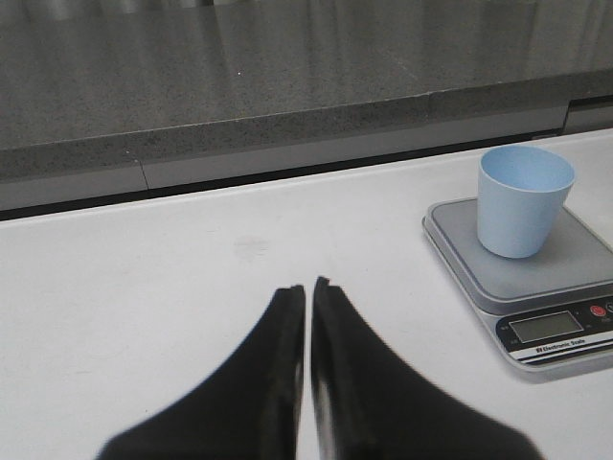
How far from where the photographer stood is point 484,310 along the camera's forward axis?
406 millimetres

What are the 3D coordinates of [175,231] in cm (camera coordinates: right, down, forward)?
(-15.4, 2.7, 55.0)

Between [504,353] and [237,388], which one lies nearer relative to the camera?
[237,388]

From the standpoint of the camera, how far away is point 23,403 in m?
0.378

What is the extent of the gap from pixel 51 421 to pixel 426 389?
0.392 m

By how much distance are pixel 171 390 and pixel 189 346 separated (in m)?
0.043

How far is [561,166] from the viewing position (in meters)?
0.401

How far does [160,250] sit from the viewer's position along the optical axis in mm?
523

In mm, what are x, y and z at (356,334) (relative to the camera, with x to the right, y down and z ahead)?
(9, 24, 88)

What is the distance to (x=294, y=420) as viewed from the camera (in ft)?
0.274

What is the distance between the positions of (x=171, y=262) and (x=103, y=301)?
0.076 m

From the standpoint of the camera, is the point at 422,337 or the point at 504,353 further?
the point at 422,337

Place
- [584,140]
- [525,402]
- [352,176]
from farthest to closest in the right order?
[584,140] > [352,176] > [525,402]

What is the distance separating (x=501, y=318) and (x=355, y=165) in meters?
0.313

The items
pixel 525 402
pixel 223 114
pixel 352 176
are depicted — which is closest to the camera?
pixel 525 402

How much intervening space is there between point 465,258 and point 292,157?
0.901 feet

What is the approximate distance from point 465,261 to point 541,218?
75mm

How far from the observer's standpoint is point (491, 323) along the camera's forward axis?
39.5cm

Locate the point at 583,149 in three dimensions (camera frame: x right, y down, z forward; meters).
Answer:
(0.379, -0.082, 0.650)

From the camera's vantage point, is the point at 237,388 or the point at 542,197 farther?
the point at 542,197

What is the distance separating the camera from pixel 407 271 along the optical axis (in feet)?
1.565

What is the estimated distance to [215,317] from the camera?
1.448 feet

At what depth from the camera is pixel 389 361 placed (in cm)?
7.8
